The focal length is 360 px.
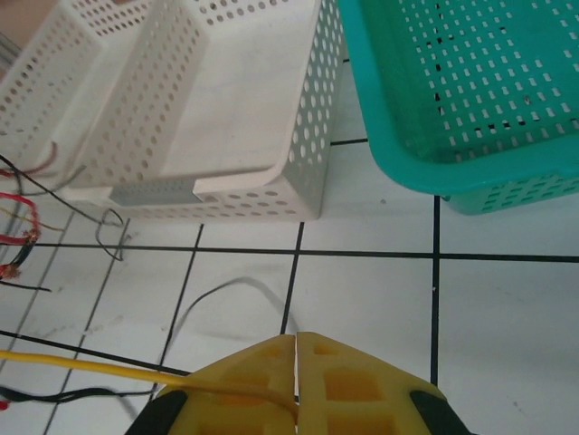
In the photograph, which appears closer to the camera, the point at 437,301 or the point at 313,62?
the point at 437,301

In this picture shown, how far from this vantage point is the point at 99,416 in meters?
0.281

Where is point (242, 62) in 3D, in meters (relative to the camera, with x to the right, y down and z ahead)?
(-0.054, -0.183, 0.410)

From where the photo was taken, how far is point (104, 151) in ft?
1.074

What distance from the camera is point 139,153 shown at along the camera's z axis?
0.362 metres

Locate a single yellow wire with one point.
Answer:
(90, 365)

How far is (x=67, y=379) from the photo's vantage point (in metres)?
0.312

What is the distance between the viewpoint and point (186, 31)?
425mm

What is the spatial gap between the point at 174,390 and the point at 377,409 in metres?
0.036

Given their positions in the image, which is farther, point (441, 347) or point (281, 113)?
point (281, 113)

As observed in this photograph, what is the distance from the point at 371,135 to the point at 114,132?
270mm

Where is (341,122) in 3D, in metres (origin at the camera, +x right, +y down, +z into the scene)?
(0.046, -0.086, 0.314)

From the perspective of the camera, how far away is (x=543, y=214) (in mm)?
217

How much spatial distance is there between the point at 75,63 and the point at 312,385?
666 mm

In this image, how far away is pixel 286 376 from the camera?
0.069m

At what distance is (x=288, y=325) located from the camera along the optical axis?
252 mm

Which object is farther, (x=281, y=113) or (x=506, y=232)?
(x=281, y=113)

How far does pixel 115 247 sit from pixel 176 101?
0.177m
